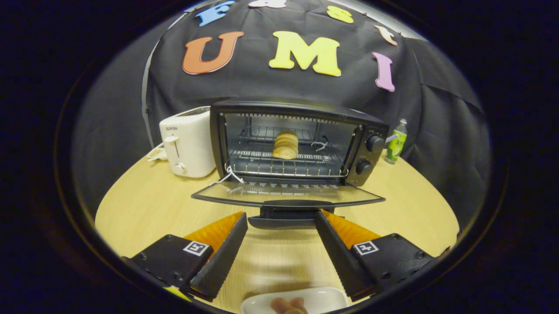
What's nearer the camera in this picture, point (249, 112) or point (344, 151)?
Answer:
point (249, 112)
What depth does the camera see point (216, 122) at in m? Number only.
Answer:
0.208
How much farther into the scene does point (173, 93) lie than point (357, 136) in m? Number only.
Answer:
0.233
Estimate, in the real 3D scene, the distance from point (173, 93) to point (357, 136). [m] Number only.
Answer:
0.792
Q: distance between point (216, 122) and point (286, 125) in m? Number only.
Answer:
0.255
How distant is point (344, 151) from point (391, 103) in m? Number only.
Answer:
0.703
